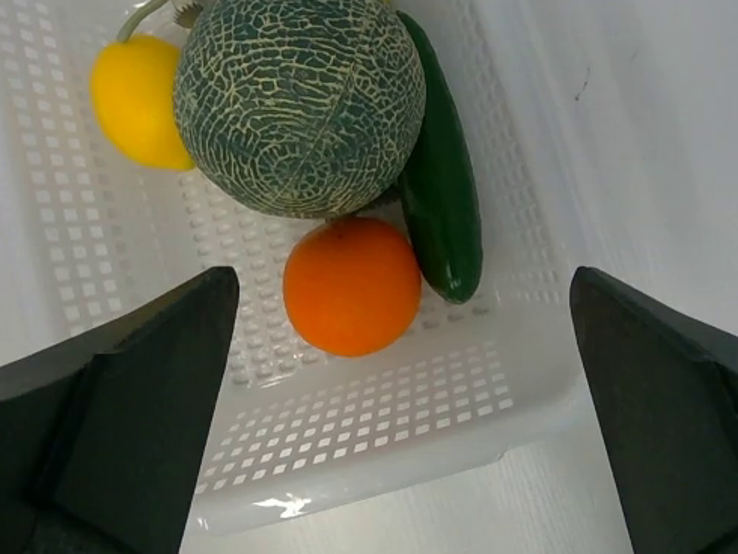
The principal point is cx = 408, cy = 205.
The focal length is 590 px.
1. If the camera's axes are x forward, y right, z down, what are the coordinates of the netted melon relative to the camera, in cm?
(24.0, -4.4, -4.9)
